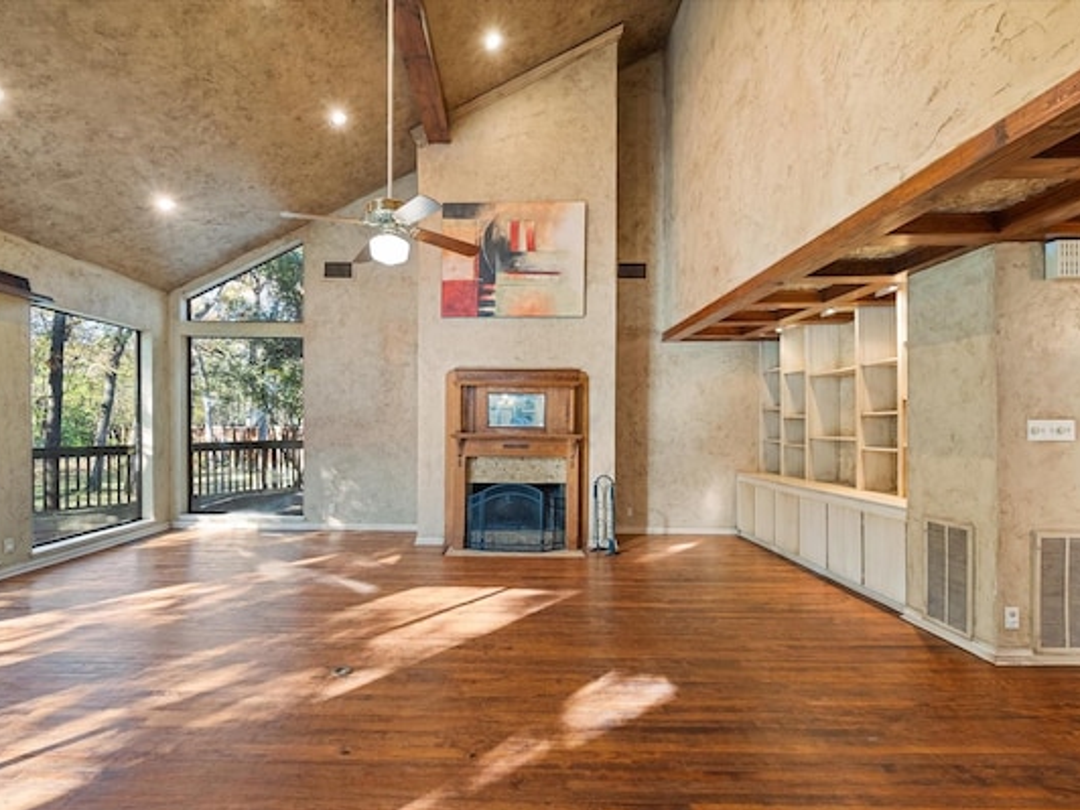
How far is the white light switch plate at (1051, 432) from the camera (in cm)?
325.6
